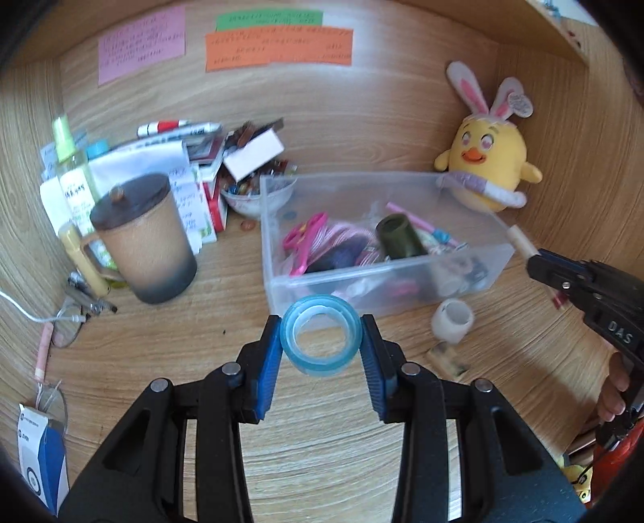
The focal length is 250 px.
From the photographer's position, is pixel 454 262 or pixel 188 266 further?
pixel 188 266

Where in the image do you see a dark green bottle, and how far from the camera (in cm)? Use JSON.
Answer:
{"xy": [399, 239], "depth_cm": 24.5}

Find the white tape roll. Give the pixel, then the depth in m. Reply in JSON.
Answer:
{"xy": [452, 322], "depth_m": 0.205}

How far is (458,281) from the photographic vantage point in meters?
0.216

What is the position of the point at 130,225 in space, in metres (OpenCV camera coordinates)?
(-0.157, -0.029, 0.157)

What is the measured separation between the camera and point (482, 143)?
303mm

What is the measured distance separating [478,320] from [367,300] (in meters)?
0.136

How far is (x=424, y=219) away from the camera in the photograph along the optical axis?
35.0 cm

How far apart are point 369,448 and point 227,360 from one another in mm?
135

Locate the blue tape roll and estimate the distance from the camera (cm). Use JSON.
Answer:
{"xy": [320, 338], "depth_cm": 20.9}

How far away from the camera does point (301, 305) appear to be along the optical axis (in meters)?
0.118

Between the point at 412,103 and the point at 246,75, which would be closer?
the point at 246,75

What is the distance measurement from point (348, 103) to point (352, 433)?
0.412m

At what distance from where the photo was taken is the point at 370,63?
0.286 meters

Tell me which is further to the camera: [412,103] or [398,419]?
[412,103]

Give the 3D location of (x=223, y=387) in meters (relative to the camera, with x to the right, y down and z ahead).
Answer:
(-0.031, 0.040, 0.065)

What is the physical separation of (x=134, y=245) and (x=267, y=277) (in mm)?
131

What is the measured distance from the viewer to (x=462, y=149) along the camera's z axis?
342mm

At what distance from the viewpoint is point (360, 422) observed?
154 mm

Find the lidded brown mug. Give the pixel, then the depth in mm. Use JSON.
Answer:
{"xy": [145, 237], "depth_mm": 174}

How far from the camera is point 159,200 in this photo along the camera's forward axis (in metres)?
0.173
